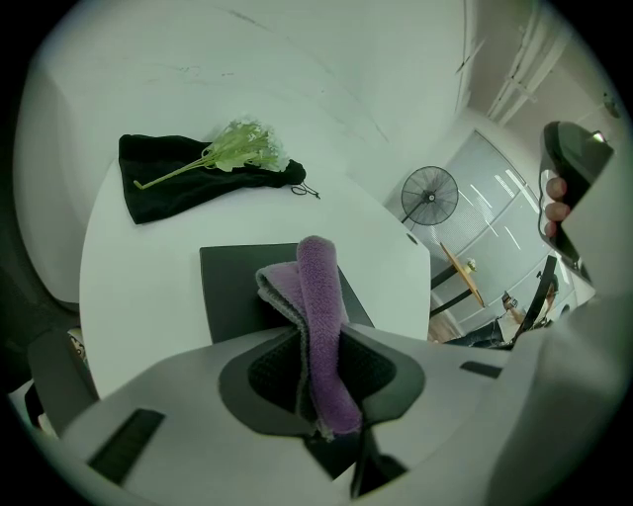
How far away from the viewer does the purple cloth at <318, 282> sit? Roughly is fine. Reply in plain English.
Answer: 0.09 m from the camera.
How far away from the viewer does the notebook at <235, 290> sit? Roughly is fine. Reply in plain English.
Answer: 0.11 m from the camera.
How far away from the viewer does the spot at <219, 306> sit? Roughly is fine. Reply in plain English.
Answer: 0.10 m from the camera.
How far away from the viewer does the spot at <179, 229> sit? Roughly is fine. Reply in plain English.
Answer: 0.13 m from the camera.
How far away from the viewer does the spot at <441, 293> sit? Roughly is fine. Reply in plain English.
Answer: 2.12 m from the camera.
How far away from the viewer does the spot at <325, 315> sit? Roughly is fine. Reply in plain English.
Answer: 0.08 m from the camera.
